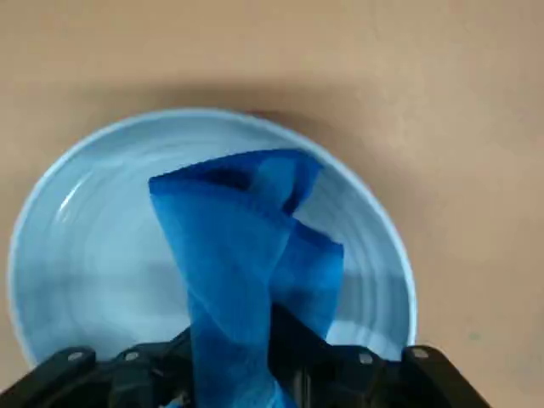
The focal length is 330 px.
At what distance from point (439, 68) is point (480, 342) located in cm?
14.2

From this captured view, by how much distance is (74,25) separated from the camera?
0.154 meters

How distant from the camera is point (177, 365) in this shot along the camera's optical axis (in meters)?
0.099

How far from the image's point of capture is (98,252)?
17.6cm

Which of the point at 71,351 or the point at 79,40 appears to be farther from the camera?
the point at 79,40

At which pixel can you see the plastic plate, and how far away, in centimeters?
(93, 255), 17.6 centimeters

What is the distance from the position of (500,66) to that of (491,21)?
19 mm

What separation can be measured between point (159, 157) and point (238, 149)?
0.125 ft

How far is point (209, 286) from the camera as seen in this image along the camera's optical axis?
10.7 centimetres

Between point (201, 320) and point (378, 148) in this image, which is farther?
point (378, 148)

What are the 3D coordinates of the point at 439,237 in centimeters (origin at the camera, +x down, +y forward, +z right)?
(1.5, 16.3, 8.2)

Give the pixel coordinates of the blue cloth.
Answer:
(243, 255)

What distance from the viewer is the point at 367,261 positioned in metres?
0.157

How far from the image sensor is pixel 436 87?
0.146 meters

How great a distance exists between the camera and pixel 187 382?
0.100m

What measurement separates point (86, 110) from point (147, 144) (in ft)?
0.147

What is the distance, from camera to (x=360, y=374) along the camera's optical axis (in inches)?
3.57

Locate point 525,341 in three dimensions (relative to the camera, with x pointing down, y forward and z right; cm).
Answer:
(7.0, 17.2, 13.2)

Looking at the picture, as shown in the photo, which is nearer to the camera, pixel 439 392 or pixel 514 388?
pixel 439 392
